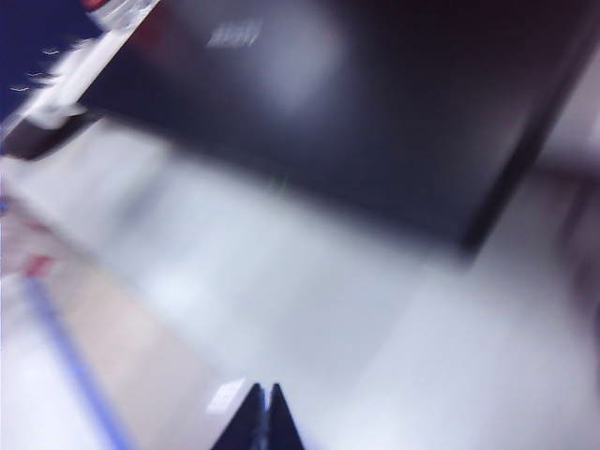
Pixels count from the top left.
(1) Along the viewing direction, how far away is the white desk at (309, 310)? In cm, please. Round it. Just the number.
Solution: 22
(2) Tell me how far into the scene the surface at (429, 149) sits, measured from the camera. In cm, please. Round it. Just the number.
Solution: 14
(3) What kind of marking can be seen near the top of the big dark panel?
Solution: There is a small, pale marking there, too blurred to read.
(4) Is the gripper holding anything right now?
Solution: No, nothing visible.
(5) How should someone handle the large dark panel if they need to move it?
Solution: Hold it by its edges with both hands and avoid pressing on its flat face.
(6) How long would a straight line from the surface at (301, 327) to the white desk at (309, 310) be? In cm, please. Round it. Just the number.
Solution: 1
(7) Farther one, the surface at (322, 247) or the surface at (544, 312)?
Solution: surface at (322, 247)
